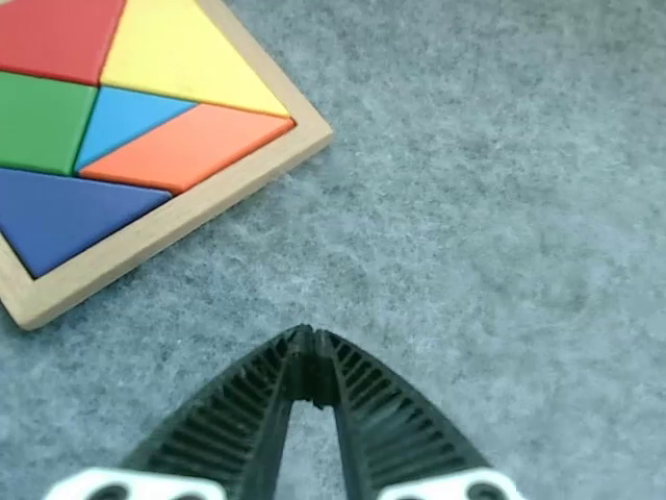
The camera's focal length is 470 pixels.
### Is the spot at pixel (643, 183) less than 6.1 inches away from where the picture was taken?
Nope

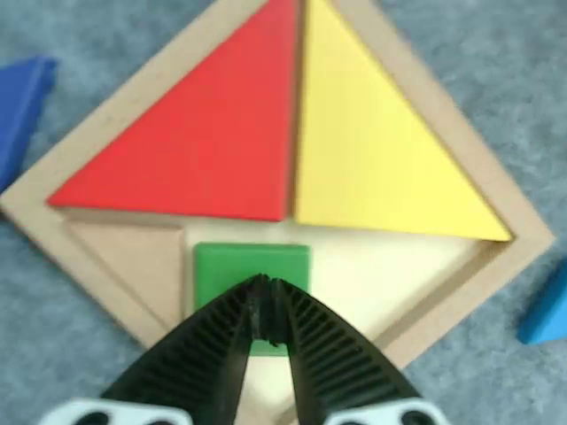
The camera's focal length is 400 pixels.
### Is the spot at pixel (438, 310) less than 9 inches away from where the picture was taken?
Yep

